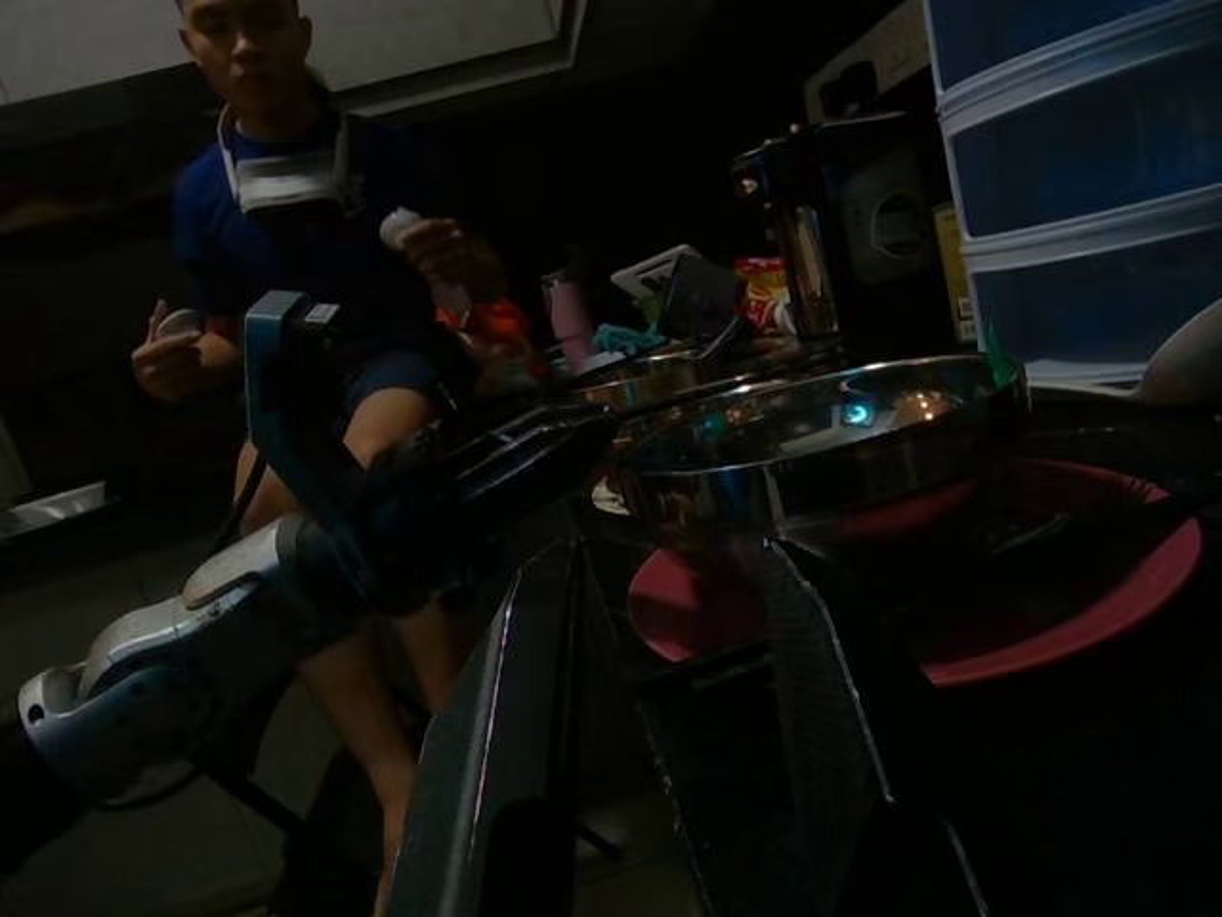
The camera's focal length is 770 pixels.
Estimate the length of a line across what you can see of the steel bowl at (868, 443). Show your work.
True span ≈ 15.3 cm
Edge pixels: (620, 489), (1028, 414)
Apparent span = sqrt((1028 - 620)^2 + (489 - 414)^2) = 415 px
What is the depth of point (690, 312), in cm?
121.0
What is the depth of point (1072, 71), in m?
0.467
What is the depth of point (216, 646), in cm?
30.3
